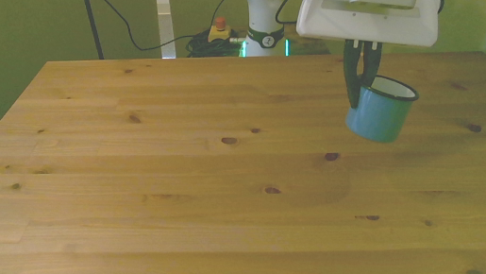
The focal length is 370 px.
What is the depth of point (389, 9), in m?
0.539
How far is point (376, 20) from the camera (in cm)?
53.8
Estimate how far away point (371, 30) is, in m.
0.539
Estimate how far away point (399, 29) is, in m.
0.535
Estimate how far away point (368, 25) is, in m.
0.539
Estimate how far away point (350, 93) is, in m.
0.553
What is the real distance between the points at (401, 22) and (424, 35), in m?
0.037
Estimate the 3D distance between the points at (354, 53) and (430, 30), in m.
0.109
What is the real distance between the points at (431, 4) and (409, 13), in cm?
3.2
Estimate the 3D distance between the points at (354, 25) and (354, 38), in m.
0.019
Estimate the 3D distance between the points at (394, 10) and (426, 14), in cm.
4.3
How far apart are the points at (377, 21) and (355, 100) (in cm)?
11.9
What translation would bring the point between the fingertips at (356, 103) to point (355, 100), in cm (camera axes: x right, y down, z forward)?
-0.6, -0.5, -1.1
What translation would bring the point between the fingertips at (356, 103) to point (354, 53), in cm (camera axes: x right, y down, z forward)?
-0.7, -7.4, -1.1
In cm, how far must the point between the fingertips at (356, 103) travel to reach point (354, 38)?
9.8
